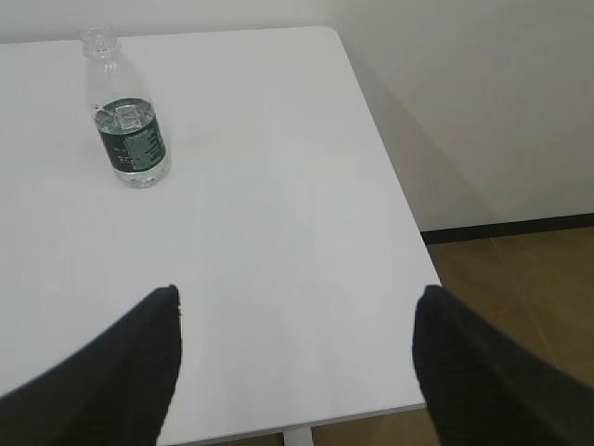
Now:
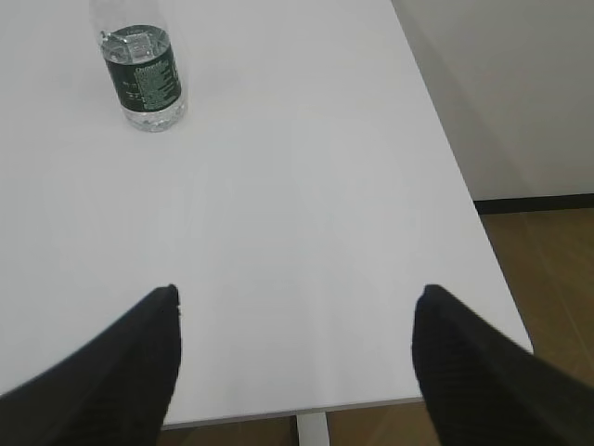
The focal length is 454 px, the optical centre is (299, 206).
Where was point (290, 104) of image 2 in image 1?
[262, 157]
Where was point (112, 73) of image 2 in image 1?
[104, 141]
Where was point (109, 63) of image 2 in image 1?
[102, 133]
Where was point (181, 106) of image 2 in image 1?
[165, 164]
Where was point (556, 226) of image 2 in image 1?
[524, 249]
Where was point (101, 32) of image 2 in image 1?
[95, 107]
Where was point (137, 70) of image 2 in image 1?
[127, 138]
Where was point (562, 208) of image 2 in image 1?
[528, 232]
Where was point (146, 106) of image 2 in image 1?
[134, 167]
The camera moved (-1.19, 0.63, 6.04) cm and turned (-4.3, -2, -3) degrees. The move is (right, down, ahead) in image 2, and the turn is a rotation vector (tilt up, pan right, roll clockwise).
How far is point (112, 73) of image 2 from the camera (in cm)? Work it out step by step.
In image 1: (104, 141)
Lens distortion: small
Without the rotation = (104, 141) rotated by (4.3, 2, 3) degrees = (124, 97)
Parallax in y = 97 − 73 = 24 px
Pixels from centre = 97 − 206 = -109 px
Depth = (focal length × move down − pixels from centre × move ahead) / parallax = (454 × 0.63 − (-109) × 6.04) / 24 = (286.02 − (-658.36)) / 24 = 944.38 / 24 = 39.3 cm
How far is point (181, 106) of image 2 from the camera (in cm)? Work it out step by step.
In image 1: (165, 164)
Lens distortion: small
Without the rotation = (165, 164) rotated by (4.3, 2, 3) degrees = (184, 123)
Parallax in y = 123 − 106 = 17 px
Pixels from centre = 123 − 206 = -83 px
Depth = (focal length × move down − pixels from centre × move ahead) / parallax = (454 × 0.63 − (-83) × 6.04) / 17 = (286.02 − (-501.32)) / 17 = 787.34 / 17 = 46.3 cm
